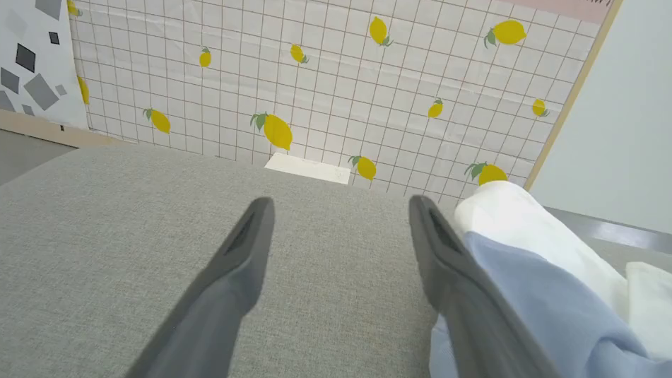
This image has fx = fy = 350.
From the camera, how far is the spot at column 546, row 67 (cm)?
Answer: 79.2 cm
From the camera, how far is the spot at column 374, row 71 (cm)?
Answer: 84.0 cm
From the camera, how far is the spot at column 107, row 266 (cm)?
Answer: 25.0 cm
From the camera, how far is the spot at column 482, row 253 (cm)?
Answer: 22.2 cm
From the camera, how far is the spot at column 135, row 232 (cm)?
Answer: 28.9 cm
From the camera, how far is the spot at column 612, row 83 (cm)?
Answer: 94.9 cm
